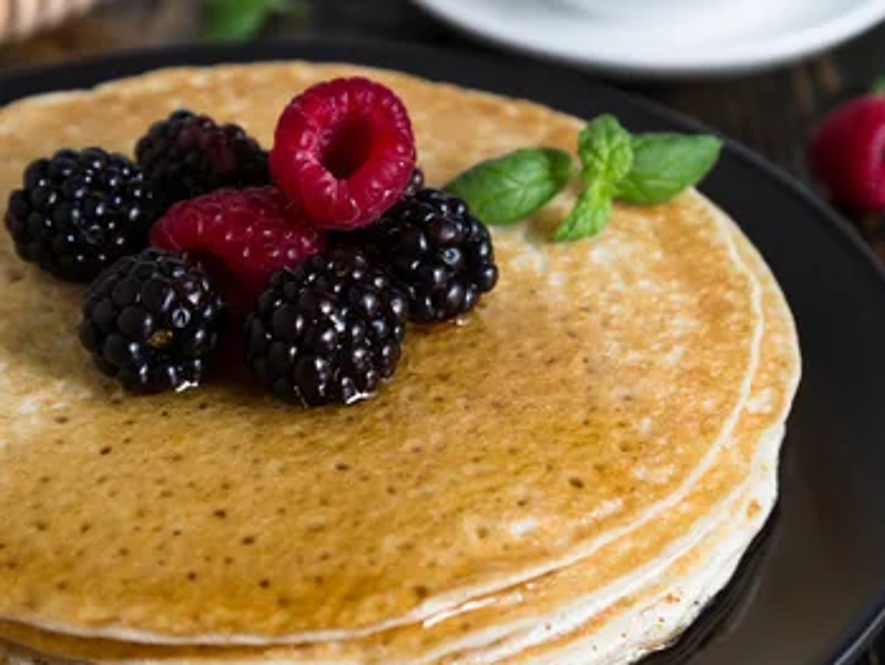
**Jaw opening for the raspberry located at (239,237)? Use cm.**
1.9 cm

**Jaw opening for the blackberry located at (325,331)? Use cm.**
2.4 cm

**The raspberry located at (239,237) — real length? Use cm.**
2.8 cm

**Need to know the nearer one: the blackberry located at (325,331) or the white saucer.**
the blackberry

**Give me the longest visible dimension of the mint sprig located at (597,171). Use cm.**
4.8 cm

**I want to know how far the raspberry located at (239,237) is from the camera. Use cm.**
46.4 cm

